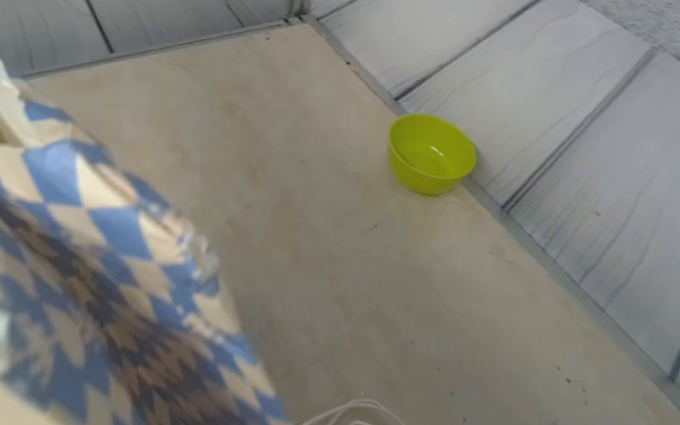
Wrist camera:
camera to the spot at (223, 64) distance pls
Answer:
30.6 in.
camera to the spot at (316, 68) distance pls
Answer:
32.0 in.
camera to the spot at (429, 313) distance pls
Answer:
22.9 in.
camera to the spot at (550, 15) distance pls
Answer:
24.0 in.
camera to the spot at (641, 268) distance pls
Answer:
23.8 in.
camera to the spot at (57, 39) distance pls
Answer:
28.0 in.
